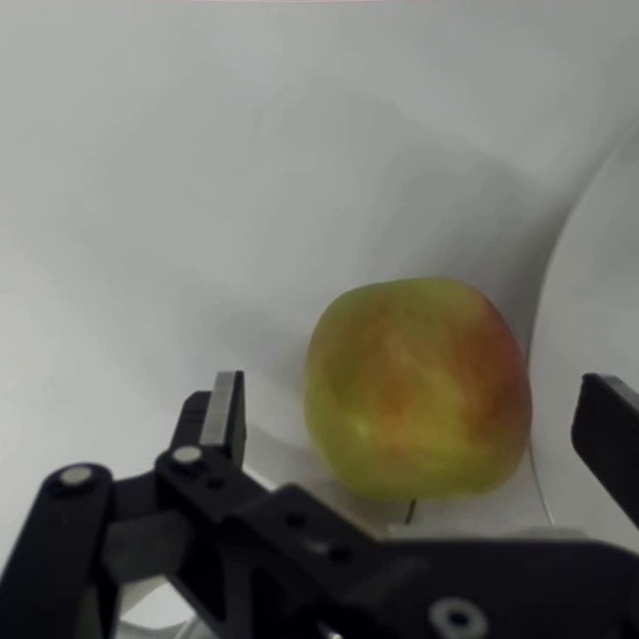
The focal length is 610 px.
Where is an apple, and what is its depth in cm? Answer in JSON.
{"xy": [416, 378], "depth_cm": 16.4}
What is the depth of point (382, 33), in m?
0.21
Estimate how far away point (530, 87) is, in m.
0.20
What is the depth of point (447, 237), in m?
0.21
